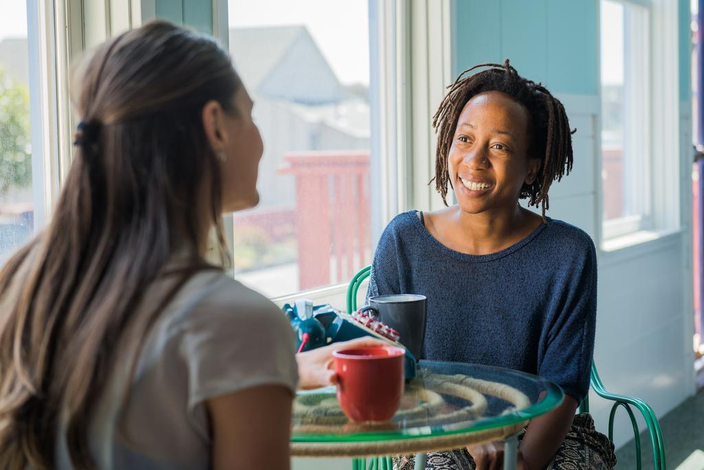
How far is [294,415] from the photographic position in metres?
1.10

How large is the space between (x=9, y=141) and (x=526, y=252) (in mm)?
1011

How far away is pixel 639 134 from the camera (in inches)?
150

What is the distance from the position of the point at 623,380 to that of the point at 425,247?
190 cm

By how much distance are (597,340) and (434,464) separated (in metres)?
1.71

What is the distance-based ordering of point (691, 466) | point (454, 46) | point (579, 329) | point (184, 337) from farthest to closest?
point (691, 466), point (454, 46), point (579, 329), point (184, 337)

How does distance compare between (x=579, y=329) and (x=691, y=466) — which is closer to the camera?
(x=579, y=329)

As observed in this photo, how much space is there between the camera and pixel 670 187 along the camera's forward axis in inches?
148

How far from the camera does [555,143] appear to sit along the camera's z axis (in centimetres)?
166

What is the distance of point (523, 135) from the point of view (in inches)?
64.3

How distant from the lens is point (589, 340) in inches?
58.6

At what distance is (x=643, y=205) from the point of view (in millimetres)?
3842

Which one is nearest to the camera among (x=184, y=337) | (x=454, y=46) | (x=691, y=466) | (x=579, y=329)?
(x=184, y=337)

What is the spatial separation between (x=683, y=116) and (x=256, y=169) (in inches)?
133

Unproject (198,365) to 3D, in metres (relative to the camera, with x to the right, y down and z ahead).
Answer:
(-0.13, 0.11, 0.70)

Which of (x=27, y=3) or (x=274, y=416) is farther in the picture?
(x=27, y=3)

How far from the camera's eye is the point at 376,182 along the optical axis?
240 centimetres

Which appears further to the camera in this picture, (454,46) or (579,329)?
(454,46)

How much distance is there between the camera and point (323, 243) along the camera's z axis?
2379 millimetres

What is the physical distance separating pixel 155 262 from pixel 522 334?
39.0 inches

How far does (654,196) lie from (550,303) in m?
2.53

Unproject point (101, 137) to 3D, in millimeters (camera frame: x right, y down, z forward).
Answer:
(-235, -91, 750)

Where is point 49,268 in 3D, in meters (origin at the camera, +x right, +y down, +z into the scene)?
(-0.28, 0.03, 0.74)
